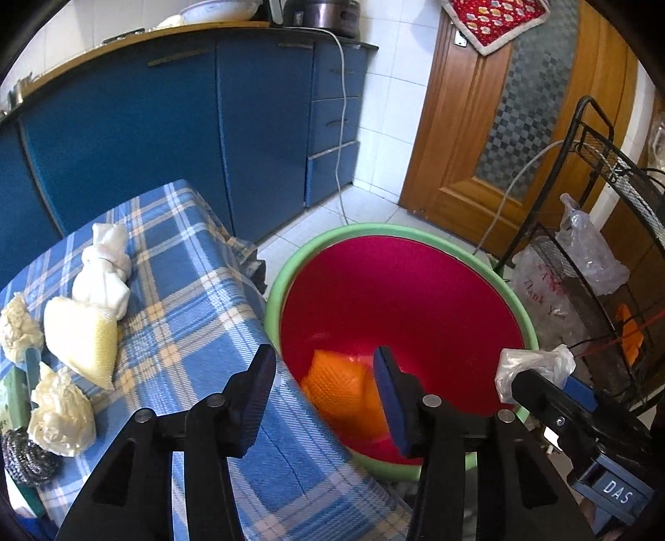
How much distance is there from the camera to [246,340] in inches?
5.81

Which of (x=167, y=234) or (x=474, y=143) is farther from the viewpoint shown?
(x=474, y=143)

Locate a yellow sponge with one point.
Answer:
[80,339]

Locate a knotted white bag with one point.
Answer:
(104, 271)

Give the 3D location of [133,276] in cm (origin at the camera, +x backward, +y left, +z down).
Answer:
(-17.0, 16.2, -0.6)

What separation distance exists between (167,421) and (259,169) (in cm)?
81.9

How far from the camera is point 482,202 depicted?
940mm

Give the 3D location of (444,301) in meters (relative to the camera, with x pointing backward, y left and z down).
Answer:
(-0.296, -0.146, 0.021)

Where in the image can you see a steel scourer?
(25, 458)

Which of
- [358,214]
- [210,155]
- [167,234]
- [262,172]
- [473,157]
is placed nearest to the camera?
[167,234]

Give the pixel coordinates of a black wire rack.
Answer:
(569, 262)

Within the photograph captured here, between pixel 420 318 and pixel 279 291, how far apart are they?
8.36 inches

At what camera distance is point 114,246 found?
0.484ft

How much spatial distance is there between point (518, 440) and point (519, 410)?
132 mm

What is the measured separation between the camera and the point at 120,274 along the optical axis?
0.482ft

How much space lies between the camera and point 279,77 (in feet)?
1.870

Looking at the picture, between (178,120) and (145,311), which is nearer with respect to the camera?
(145,311)

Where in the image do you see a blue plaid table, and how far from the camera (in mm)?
(195,316), 155 mm

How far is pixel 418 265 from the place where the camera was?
11.41 inches

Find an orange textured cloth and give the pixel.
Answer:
(346,391)

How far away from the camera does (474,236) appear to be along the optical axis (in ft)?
3.485

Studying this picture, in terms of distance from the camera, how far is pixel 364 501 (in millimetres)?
93

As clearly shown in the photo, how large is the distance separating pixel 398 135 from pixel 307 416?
48.81 inches
